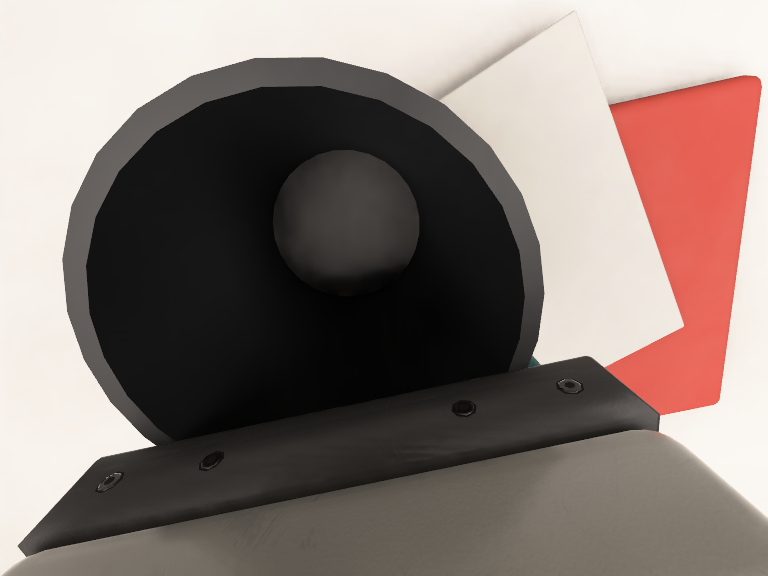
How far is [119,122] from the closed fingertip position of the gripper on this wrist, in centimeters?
17.0

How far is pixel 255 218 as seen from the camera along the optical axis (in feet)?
0.51

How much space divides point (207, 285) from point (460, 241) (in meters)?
0.08

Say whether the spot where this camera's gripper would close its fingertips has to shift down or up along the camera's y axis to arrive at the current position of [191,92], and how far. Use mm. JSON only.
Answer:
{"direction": "up", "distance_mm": 43}

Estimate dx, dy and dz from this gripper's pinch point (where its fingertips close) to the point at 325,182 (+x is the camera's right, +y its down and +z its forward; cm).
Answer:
(-2.0, -6.7, -0.6)

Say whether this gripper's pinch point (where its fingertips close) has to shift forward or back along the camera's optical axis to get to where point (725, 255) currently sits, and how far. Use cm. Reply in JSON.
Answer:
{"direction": "forward", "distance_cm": 2.7}

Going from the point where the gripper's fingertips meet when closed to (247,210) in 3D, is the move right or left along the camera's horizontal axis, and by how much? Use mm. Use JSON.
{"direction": "left", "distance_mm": 46}

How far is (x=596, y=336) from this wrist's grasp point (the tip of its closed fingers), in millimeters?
155

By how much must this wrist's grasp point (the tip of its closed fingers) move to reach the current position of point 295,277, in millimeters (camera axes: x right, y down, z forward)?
(-39, -17, 6)

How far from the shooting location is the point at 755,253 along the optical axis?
23.2cm

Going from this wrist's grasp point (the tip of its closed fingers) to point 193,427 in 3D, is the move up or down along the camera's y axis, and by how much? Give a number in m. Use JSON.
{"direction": "down", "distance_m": 0.022}

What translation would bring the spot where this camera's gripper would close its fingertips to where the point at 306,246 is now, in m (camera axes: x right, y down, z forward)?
(-0.032, -0.035, 0.004)

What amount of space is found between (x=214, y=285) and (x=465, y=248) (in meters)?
0.08

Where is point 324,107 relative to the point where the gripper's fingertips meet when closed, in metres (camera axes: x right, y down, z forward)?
(-0.002, -0.049, -0.113)

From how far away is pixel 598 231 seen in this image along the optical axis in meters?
0.20

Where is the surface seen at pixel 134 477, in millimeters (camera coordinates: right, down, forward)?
(-49, 37, 67)

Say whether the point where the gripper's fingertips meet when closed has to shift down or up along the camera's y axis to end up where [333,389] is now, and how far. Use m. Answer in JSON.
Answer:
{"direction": "down", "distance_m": 0.024}

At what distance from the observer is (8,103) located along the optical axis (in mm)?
183

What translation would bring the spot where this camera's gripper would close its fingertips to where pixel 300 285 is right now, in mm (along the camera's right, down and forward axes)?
(-36, -13, 3)

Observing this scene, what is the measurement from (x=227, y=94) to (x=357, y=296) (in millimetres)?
149
